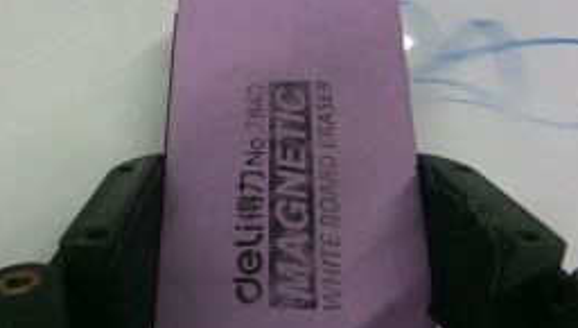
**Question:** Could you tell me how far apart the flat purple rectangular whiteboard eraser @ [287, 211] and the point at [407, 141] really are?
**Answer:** 1.0 in.

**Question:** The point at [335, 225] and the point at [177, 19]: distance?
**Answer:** 2.1 in.

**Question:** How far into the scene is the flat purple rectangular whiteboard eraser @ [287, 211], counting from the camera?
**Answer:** 3.4 in.

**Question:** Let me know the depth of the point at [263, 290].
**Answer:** 3.2 in.

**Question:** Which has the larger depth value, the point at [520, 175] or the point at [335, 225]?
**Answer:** The point at [520, 175].

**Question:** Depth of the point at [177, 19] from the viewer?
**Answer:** 3.9 in.

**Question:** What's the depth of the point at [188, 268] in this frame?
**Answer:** 3.2 in.

